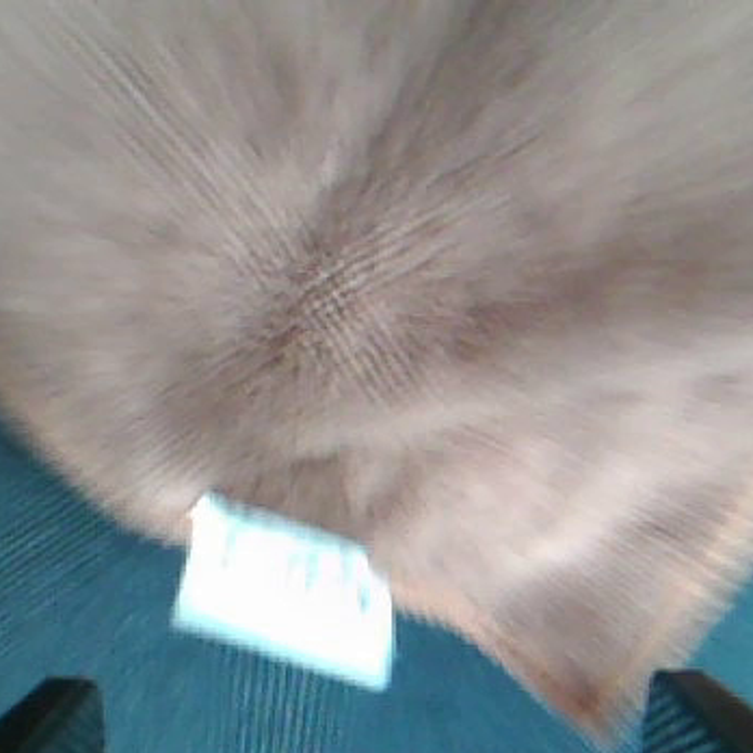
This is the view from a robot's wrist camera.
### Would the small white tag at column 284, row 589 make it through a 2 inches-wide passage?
yes

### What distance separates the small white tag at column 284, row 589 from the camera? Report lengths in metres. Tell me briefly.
Measured from the camera, the small white tag at column 284, row 589 is 0.176 metres away.

